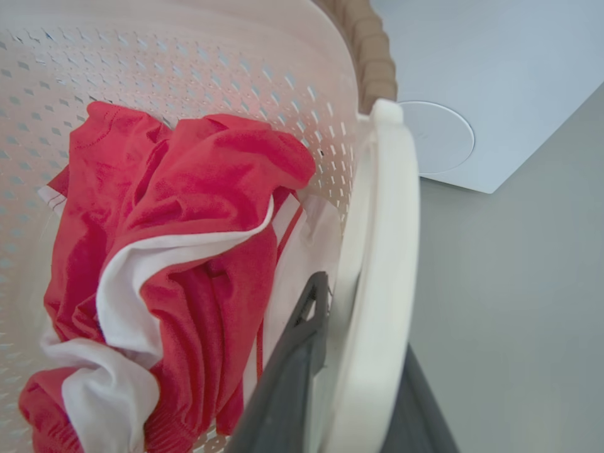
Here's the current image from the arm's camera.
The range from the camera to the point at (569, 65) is 17.7 centimeters.
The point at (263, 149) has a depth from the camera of 16.3 centimeters.
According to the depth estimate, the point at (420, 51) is 21.0 centimeters from the camera.
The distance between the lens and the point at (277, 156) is 16.6 centimeters.
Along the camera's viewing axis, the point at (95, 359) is 15.0 centimeters out.
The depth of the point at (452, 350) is 31.5 centimeters.
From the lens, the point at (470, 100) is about 23.4 centimeters away.
